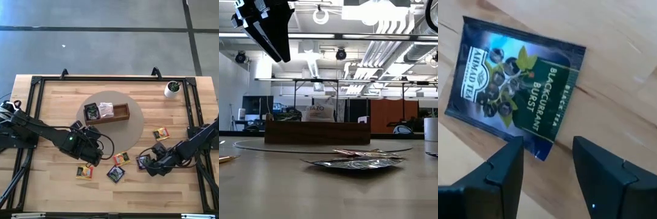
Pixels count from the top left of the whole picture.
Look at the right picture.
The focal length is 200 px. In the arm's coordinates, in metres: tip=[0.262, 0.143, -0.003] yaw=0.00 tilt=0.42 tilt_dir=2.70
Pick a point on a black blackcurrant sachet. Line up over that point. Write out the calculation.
Black blackcurrant sachet: pixel (514, 92)
Where the gripper would land: (554, 140)
Error right in the image ≈ -0.025 m
Error up in the image ≈ 0.027 m
Image right, in the arm's axes = (cos(yaw), sin(yaw)) = (cos(0.00), sin(0.00)) = (1.000, 0.000)
Image up, in the arm's axes = (-sin(yaw), cos(yaw)) = (0.000, 1.000)
Move = error right × image right + error up × image up = -0.025 × (1.000, 0.000) + 0.027 × (0.000, 1.000) = (-0.025, 0.027) m
New position = tip + move = (0.262, 0.143) + (-0.025, 0.027) = (0.237, 0.170) m
Length of the move = √((-0.025)² + 0.027²) = 0.037 m
Lined up to begin with (within 0.02 m)? 0.037 ≥ 0.02, so no
